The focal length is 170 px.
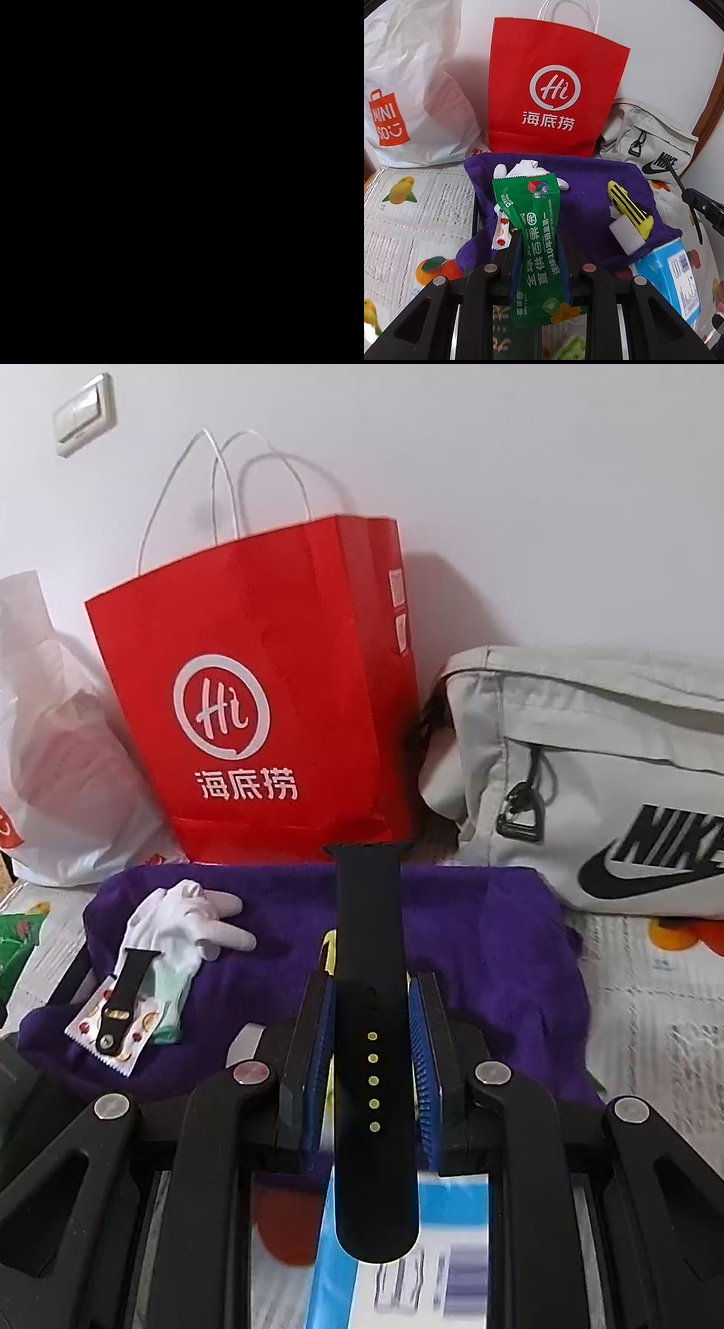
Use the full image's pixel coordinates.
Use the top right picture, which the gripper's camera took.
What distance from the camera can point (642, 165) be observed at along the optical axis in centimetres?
36.7

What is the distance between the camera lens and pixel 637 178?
334mm

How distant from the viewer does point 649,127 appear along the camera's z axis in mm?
319

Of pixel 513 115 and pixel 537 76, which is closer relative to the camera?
pixel 537 76

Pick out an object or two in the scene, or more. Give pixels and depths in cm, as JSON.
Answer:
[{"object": "green packet", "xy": [539, 238], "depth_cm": 11.3}]

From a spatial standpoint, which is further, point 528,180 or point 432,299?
point 528,180

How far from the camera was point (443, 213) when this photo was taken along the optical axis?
8.98 inches

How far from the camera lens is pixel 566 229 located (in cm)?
25.3

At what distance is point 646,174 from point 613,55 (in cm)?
29.8

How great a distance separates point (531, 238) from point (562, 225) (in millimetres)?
150

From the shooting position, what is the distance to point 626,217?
0.668 feet

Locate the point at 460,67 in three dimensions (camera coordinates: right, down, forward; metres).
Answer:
(-0.184, -0.258, 0.287)

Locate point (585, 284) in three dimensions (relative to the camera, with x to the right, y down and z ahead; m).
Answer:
(0.020, 0.048, 0.067)

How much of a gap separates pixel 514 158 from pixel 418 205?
7.41 inches

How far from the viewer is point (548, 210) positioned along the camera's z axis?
0.127m

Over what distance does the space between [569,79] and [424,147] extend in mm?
265

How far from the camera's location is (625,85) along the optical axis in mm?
364

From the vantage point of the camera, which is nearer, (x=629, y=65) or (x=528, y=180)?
(x=528, y=180)
